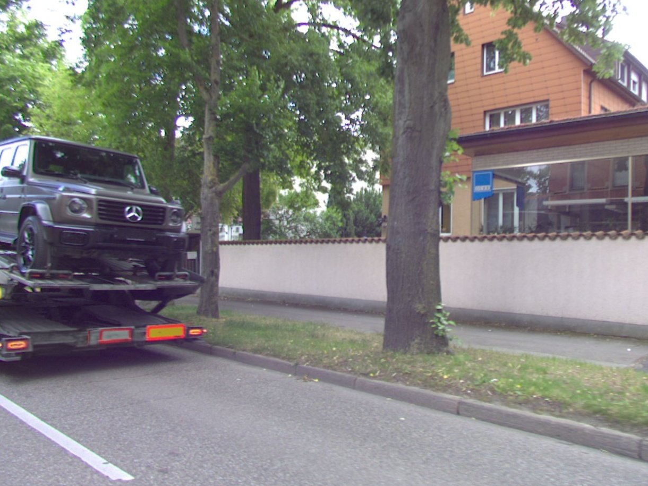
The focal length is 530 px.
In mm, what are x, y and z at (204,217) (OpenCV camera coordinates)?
(-1559, -329, 7225)

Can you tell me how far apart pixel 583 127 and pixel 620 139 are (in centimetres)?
82

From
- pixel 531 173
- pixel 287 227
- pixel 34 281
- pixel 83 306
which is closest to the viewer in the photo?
pixel 34 281

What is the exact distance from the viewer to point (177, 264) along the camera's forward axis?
7662 mm

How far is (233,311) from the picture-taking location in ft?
45.9

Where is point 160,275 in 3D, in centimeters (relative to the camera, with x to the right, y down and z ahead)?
(-235, 46, 802)

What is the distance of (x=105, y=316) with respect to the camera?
856cm

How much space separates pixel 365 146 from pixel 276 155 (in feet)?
21.5

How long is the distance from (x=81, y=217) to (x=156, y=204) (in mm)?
811

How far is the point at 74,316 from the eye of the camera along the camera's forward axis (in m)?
9.29

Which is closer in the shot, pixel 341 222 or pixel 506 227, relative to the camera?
pixel 506 227

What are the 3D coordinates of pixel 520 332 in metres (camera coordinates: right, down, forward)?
(3.66, 1.61, 9.52)

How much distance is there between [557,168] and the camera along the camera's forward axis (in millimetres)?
13982

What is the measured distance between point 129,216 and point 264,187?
51.3 ft

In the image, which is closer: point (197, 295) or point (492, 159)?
point (197, 295)

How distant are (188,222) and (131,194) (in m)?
0.80

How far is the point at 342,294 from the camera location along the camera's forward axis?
13.5 meters

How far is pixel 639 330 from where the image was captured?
27.2 feet

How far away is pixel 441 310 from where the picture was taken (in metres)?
6.92

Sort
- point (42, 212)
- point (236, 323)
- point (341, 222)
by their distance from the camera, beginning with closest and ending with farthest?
1. point (42, 212)
2. point (236, 323)
3. point (341, 222)

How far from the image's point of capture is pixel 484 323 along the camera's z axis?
10421 millimetres

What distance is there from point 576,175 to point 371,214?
23323 mm

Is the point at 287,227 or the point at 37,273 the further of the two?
the point at 287,227
